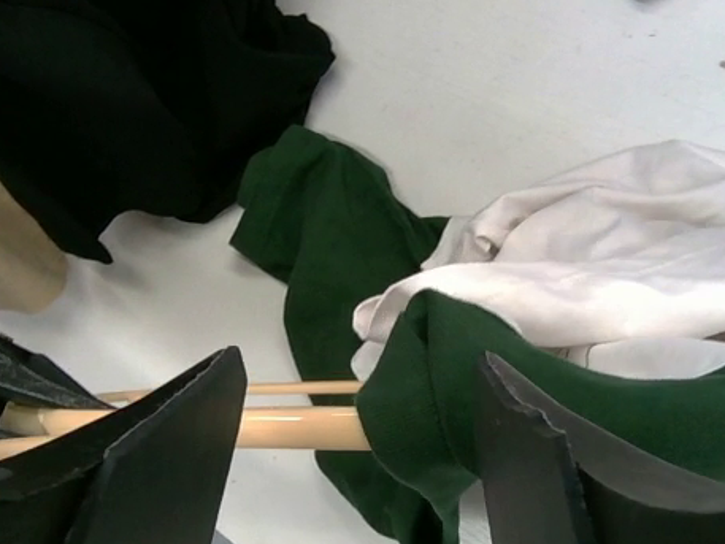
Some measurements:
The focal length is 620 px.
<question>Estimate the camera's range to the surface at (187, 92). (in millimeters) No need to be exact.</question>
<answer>approx. 458 mm</answer>
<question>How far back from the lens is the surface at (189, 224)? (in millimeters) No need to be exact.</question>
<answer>approx. 544 mm</answer>
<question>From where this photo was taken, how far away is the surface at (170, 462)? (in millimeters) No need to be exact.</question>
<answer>approx. 102 mm</answer>
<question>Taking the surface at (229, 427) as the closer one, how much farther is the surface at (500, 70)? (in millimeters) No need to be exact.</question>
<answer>approx. 347 mm</answer>
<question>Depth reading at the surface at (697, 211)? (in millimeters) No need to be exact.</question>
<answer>approx. 381 mm</answer>
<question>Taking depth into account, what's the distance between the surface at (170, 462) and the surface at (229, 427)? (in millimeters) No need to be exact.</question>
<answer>approx. 42 mm</answer>
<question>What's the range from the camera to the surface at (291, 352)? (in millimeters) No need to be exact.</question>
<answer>approx. 462 mm</answer>
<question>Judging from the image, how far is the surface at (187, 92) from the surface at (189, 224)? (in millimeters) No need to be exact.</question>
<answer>approx. 126 mm</answer>
